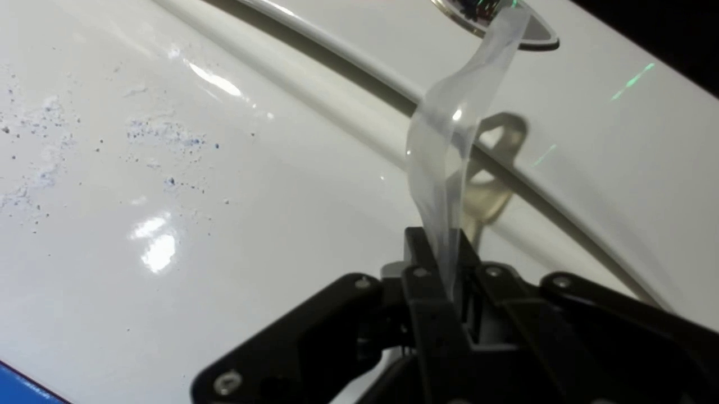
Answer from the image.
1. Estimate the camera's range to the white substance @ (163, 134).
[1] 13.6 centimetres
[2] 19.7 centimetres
2
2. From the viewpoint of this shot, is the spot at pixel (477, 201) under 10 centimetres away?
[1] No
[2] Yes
1
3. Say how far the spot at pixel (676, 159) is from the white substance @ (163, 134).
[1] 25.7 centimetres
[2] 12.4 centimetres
1
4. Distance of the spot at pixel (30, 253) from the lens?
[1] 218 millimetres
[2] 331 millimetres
1
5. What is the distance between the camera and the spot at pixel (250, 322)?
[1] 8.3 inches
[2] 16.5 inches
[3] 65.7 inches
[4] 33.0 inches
1
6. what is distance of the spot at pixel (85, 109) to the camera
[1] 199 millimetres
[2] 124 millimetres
1
